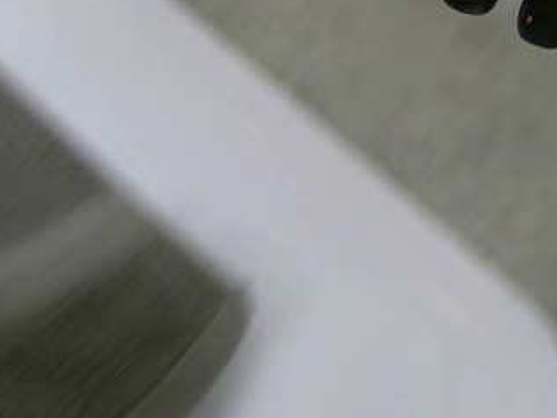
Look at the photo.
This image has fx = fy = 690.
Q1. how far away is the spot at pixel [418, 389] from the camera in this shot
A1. 43.4 cm

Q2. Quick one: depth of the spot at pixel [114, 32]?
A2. 52.9 cm

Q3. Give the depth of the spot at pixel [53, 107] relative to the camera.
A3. 40.4 cm

